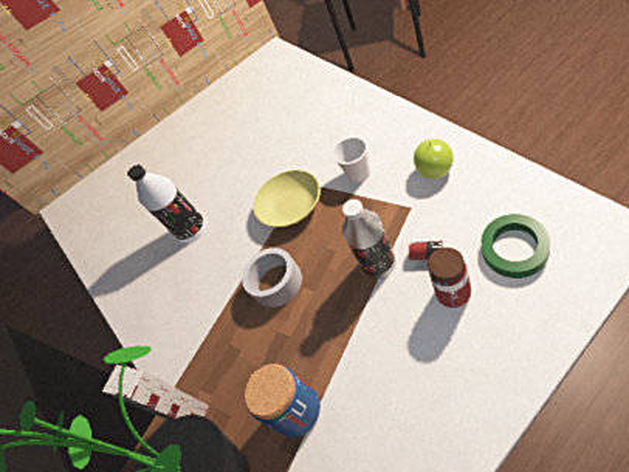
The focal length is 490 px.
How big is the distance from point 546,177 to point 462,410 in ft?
1.485

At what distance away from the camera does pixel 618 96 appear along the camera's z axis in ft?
6.056

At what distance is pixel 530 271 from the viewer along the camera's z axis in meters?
0.774

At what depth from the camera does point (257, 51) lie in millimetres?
1423

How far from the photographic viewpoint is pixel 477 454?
0.686 meters

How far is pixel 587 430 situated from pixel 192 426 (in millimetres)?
1119

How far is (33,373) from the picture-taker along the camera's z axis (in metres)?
1.369

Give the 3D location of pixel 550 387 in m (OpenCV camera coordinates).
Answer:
(0.341, 0.220, 0.692)

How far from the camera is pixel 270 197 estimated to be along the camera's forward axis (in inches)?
41.96

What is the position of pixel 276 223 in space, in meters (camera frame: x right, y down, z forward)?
(-0.075, -0.027, 1.018)

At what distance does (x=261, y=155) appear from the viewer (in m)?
1.170

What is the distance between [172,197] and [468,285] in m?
0.587

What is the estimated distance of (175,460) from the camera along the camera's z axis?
497 millimetres

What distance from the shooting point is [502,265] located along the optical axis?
78.9 centimetres

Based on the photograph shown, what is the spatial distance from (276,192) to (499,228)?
18.83 inches

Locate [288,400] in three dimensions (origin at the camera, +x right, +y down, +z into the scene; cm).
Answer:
(-3.2, 22.1, 70.3)

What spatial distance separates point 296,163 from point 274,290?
345 millimetres
